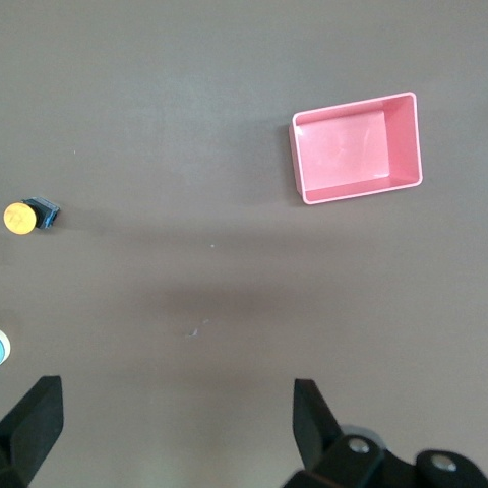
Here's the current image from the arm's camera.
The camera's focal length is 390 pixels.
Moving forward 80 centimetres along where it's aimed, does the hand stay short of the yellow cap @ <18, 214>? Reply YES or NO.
NO
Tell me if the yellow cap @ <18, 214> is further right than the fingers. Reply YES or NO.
NO
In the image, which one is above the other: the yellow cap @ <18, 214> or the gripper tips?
the yellow cap @ <18, 214>
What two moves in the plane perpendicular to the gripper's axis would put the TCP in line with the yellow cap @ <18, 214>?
left by 21.8 centimetres, then up by 6.1 centimetres
